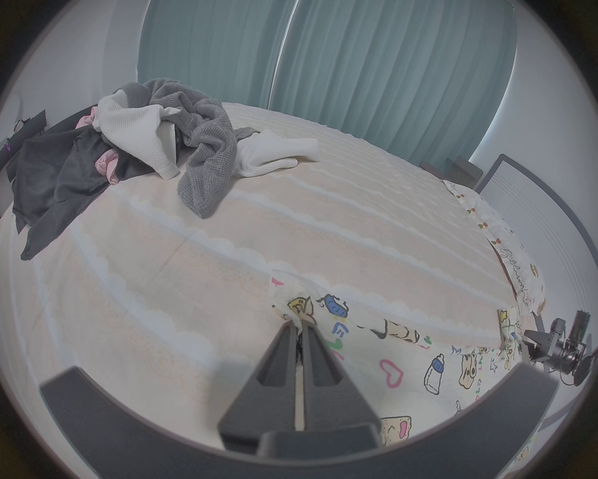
So how far away from us is pixel [151, 274] in this picture?
Answer: Maybe 9.7 centimeters.
Can you tell if pixel [429, 164] is closer to the camera than pixel [283, 165]?
Answer: No.
What is the distance between the camera and pixel [437, 300]?
Answer: Close to 14.6 centimeters.
